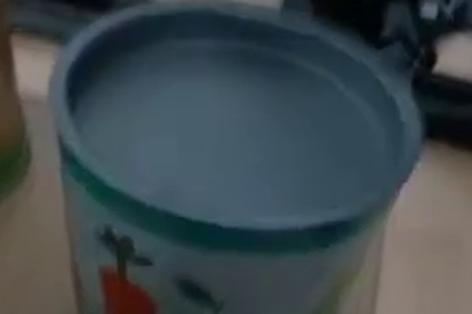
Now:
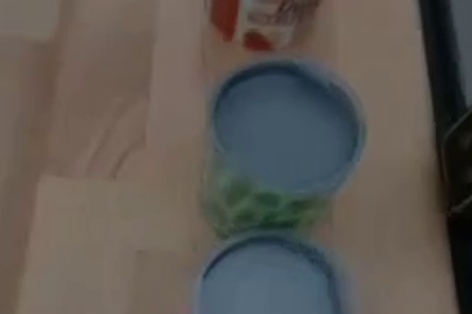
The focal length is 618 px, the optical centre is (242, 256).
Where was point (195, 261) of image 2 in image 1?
out of view
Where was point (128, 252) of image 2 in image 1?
out of view
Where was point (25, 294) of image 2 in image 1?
out of view
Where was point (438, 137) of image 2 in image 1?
out of view
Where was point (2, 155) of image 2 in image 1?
out of view
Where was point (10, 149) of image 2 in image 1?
out of view
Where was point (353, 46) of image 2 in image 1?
out of view
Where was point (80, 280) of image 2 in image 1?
out of view
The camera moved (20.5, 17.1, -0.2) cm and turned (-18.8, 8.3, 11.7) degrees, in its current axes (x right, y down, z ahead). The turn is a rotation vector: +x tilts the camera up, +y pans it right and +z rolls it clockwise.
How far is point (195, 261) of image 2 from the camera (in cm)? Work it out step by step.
In image 1: out of view, so can't triangulate
Depth by eye ≈ 27.6 cm
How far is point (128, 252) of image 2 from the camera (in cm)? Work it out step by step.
In image 1: out of view, so can't triangulate
Depth by eye ≈ 27.3 cm
